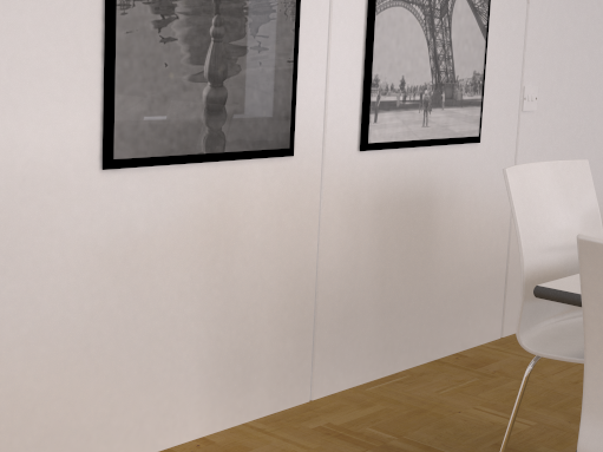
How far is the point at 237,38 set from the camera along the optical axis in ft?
10.3

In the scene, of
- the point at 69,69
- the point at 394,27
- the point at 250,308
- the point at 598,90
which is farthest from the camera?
the point at 598,90

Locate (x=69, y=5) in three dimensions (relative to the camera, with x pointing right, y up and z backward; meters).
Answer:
(-0.60, 0.57, -2.69)

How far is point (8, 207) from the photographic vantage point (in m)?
2.64

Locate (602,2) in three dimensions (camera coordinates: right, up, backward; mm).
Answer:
(1399, 1039, -4928)

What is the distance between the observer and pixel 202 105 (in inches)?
121

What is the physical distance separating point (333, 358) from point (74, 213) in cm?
131

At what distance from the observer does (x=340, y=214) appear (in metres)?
3.68

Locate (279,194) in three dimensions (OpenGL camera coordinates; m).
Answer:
(-0.07, 0.10, -3.42)

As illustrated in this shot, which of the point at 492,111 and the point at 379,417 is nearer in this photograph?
the point at 379,417

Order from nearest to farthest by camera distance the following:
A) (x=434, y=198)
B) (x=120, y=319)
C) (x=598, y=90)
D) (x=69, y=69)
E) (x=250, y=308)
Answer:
(x=69, y=69), (x=120, y=319), (x=250, y=308), (x=434, y=198), (x=598, y=90)

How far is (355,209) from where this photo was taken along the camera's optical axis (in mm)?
3739

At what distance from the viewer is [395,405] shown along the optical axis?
12.2ft

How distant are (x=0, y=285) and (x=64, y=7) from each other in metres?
0.74

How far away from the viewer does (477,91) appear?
419 centimetres

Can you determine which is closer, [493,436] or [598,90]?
[493,436]

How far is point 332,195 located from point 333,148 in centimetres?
16

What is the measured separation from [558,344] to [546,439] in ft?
2.29

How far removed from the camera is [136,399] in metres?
3.07

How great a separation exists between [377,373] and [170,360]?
3.56ft

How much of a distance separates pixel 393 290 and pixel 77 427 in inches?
58.5

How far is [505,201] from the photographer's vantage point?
452 cm

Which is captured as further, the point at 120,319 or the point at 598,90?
the point at 598,90
